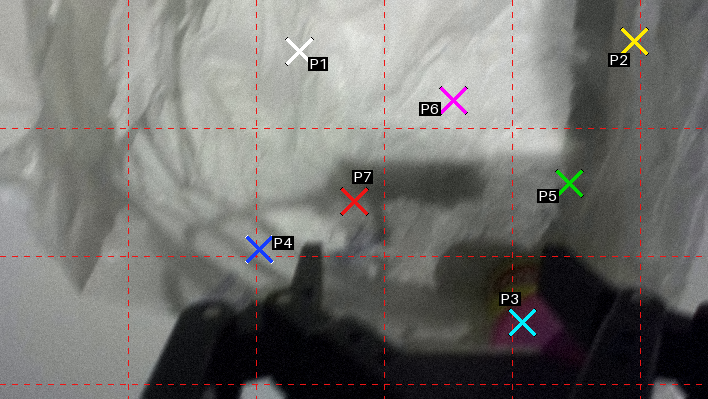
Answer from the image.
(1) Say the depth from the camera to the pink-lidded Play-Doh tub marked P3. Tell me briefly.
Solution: Looks like 18.7 cm.
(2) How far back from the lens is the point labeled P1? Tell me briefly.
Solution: Maybe 20.7 cm.
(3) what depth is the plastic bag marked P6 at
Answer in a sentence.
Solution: That's 21.0 cm.
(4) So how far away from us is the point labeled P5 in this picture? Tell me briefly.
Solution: Somewhere near 21.8 cm.
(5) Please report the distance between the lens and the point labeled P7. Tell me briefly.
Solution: Looks like 23.3 cm.
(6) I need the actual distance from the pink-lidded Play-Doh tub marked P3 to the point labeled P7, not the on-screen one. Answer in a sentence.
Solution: They're about 10.6 cm apart.
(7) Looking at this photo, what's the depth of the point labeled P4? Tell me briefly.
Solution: Around 23.6 cm.
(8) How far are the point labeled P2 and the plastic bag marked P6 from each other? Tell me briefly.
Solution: ~8.5 cm
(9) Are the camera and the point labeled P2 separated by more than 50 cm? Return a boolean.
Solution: False
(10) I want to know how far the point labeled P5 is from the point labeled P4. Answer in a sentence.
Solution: I get 17.6 cm.
